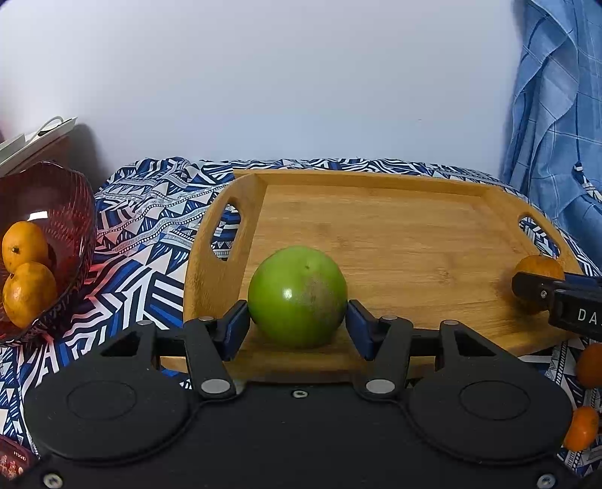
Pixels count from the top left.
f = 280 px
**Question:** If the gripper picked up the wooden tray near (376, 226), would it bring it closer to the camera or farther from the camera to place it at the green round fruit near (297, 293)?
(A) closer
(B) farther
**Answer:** A

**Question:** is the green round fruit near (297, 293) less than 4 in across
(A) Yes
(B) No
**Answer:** A

